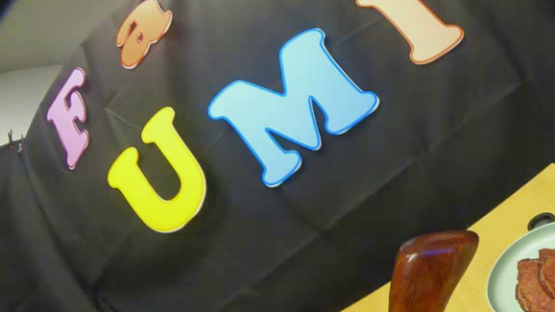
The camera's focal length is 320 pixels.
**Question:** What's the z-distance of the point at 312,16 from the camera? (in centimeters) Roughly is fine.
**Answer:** About 75 cm.

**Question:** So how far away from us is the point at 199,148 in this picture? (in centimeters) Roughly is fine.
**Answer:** Approximately 85 cm.

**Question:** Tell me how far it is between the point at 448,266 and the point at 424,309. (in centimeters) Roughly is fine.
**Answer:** They're about 2 cm apart.

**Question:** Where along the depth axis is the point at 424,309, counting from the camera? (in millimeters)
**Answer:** 82 mm or so.

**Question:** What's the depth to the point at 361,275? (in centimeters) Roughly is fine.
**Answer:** About 76 cm.

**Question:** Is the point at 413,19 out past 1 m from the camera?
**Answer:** no

